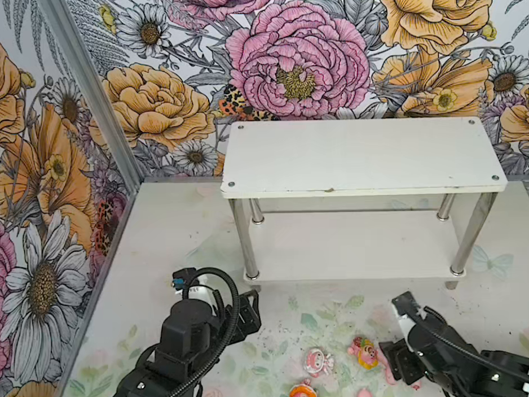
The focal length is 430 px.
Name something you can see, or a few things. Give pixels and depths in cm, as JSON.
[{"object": "white two-tier shelf", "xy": [391, 199], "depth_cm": 117.0}]
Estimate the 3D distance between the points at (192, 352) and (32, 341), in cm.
45.0
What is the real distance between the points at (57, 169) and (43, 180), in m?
0.055
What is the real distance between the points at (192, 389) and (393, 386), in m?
0.438
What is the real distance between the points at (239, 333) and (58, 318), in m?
0.472
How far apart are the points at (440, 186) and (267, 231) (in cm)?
48.1
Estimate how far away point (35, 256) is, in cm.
83.3
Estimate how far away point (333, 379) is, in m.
0.870
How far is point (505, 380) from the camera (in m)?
0.567
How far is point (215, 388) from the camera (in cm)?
86.1
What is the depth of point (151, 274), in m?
1.019
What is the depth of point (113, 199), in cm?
114.3
